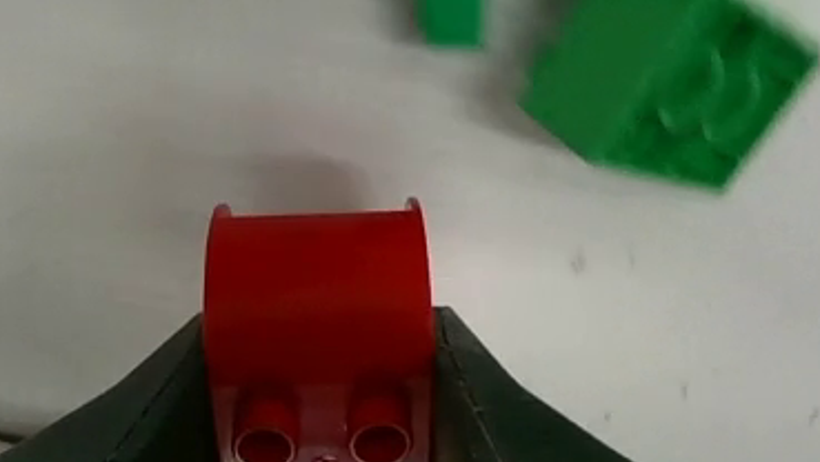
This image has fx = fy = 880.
If this photo were flipped upside down, would the red brick at (318, 309) appear below the green bricks at (667, 76)?
a) yes
b) no
Answer: b
Sorting by position in the frame with the lowest in the image listed first, which of the red brick at (318, 309) or the green bricks at (667, 76) comes first?
a) the green bricks
b) the red brick
Answer: b
Moving sideways, through which edge could the green bricks at (667, 76) leave the frame after the shorter trip: left or right?
a) left
b) right
Answer: b
To set a block down between the green bricks at (667, 76) and the red brick at (318, 309) in the image, which side of the red brick at (318, 309) should it go on, left or right?
a) right
b) left
Answer: a
